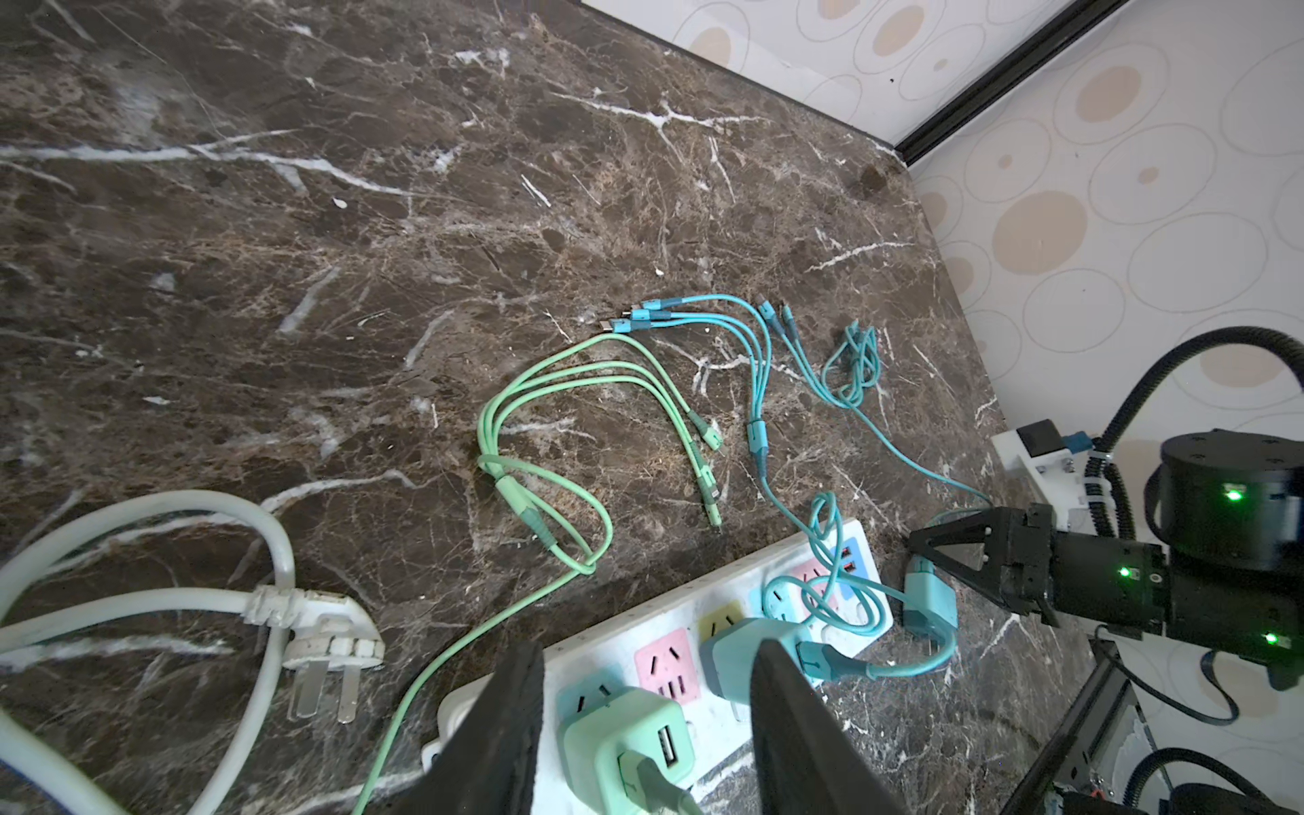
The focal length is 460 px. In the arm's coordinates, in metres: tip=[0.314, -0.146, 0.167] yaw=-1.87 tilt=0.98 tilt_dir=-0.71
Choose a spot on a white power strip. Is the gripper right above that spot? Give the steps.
White power strip: pixel (604, 655)
Spot straight below the gripper: (481, 636)
Offset right in the picture ≈ 0.054 m
Offset up in the picture ≈ -0.008 m
Picture right, in the arm's axes = (cos(yaw), sin(yaw)) = (cos(-1.87), sin(-1.87)) = (-0.295, -0.956)
Picture up, in the arm's axes = (-sin(yaw), cos(yaw)) = (0.956, -0.295)
Move = offset right · picture right + offset up · picture up = 0.054 · (-0.295, -0.956) + (-0.008) · (0.956, -0.295) = (-0.024, -0.049) m
New position = tip + move = (0.314, -0.146) + (-0.024, -0.049) = (0.290, -0.195) m
Distance to move = √((-0.024)² + (-0.049)²) = 0.055 m
Lined up (within 0.02 m)? 0.055 ≥ 0.02, so no
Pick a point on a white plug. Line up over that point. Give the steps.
White plug: pixel (337, 640)
Spot straight below the gripper: (481, 636)
Offset right in the picture ≈ -0.058 m
Offset up in the picture ≈ 0.001 m
Picture right, in the arm's axes = (cos(yaw), sin(yaw)) = (cos(-1.87), sin(-1.87)) = (-0.295, -0.956)
Picture up, in the arm's axes = (-sin(yaw), cos(yaw)) = (0.956, -0.295)
Move = offset right · picture right + offset up · picture up = -0.058 · (-0.295, -0.956) + 0.001 · (0.956, -0.295) = (0.018, 0.055) m
New position = tip + move = (0.314, -0.146) + (0.018, 0.055) = (0.332, -0.091) m
Distance to move = √(0.018² + 0.055²) = 0.058 m
Already lined up (within 0.02 m)? 0.058 ≥ 0.02, so no
